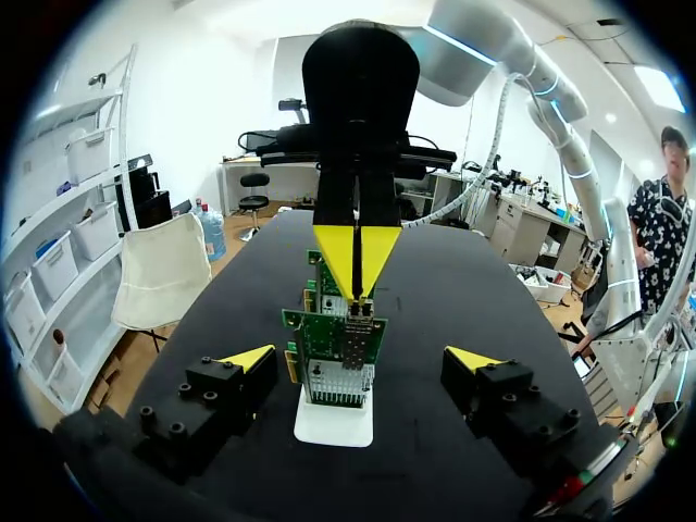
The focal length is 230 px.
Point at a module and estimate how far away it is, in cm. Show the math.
Position in the image: (332, 352)
Endpoints: (283, 319), (380, 342)
Span in the image = sqrt((380 - 283)^2 + (342 - 319)^2) = 100 px
True span ≈ 6.5 cm
Depth = focal length * true span / span in the image = 230 * 6.5 / 100 = 14.9 cm
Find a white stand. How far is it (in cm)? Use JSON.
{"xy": [320, 424], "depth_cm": 19.3}
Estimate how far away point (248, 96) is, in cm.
226.9
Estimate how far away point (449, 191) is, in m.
2.687
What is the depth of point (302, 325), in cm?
13.7
